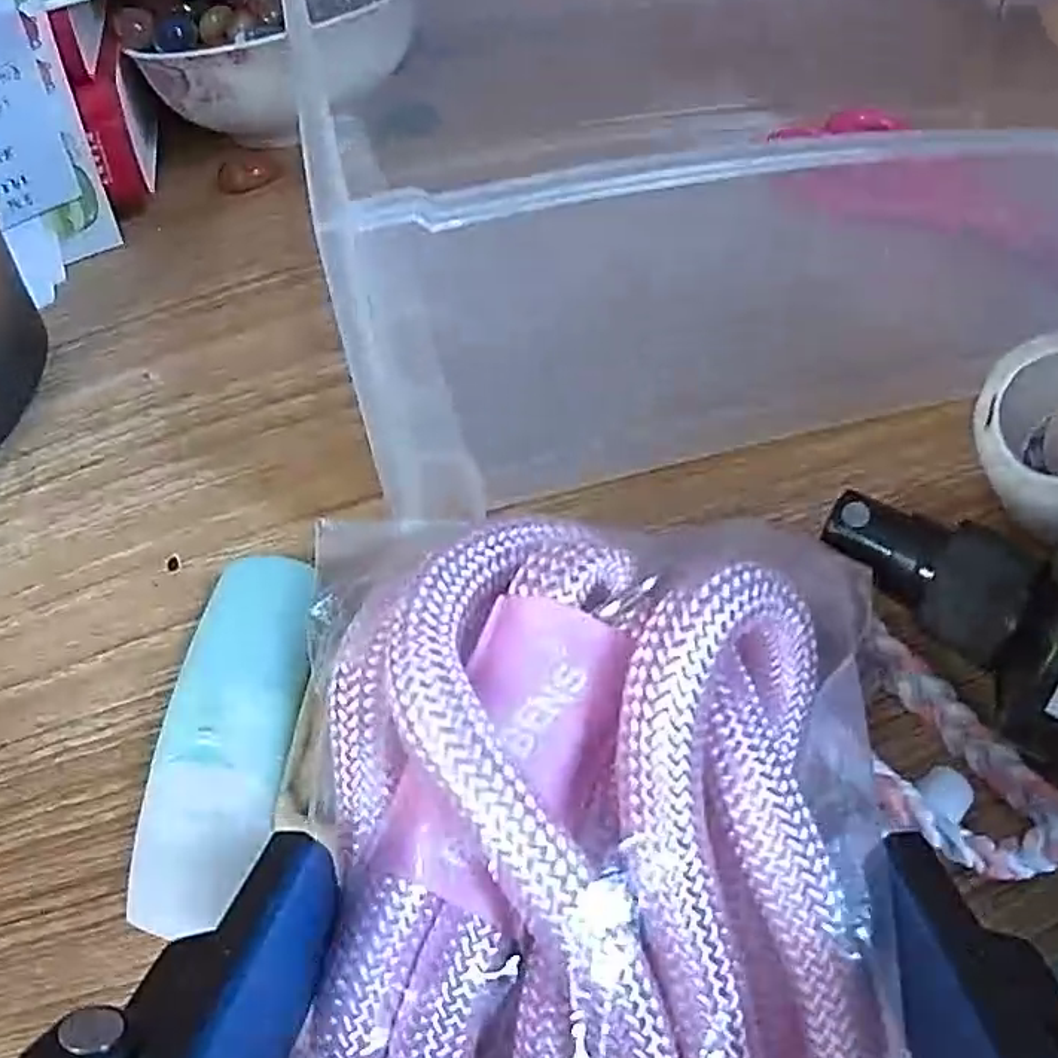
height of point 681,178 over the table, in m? 0.073 metres
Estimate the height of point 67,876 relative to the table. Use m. 0.000 metres
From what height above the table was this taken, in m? 0.140 metres
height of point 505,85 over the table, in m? 0.023 metres
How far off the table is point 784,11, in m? 0.041 metres
